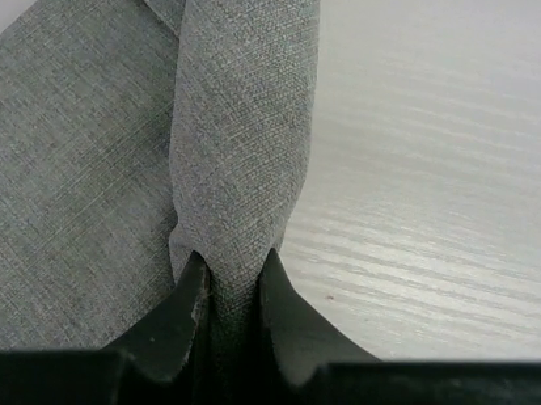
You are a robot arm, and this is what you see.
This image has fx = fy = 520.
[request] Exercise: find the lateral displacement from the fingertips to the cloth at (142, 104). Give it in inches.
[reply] 1.3 in to the left.
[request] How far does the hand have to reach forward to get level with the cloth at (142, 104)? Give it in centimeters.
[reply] ~5.9 cm.
